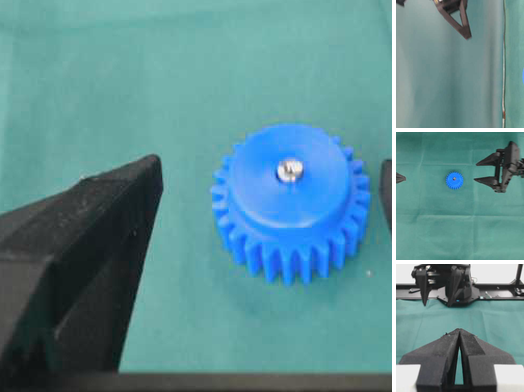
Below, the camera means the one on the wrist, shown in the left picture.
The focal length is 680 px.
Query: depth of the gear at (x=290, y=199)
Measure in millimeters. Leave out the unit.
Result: 315
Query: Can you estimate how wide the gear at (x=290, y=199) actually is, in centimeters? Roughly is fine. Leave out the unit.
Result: 8
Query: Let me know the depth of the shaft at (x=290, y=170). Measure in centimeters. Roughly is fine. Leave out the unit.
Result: 32
